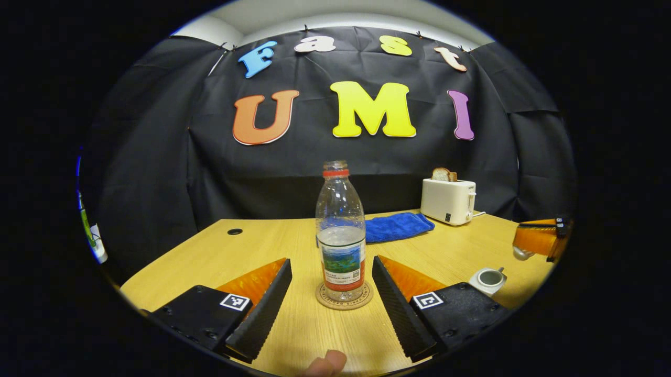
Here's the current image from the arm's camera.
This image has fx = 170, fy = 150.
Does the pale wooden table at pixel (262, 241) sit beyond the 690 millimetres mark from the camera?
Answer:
No
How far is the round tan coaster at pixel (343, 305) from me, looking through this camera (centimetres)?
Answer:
~16.1 centimetres
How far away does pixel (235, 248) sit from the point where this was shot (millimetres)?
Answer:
~304 millimetres
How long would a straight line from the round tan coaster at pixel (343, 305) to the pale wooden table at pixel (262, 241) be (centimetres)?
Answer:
~28.7 centimetres
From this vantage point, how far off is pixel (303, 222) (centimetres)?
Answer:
~53.3 centimetres
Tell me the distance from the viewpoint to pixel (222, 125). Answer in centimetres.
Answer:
~50.6 centimetres
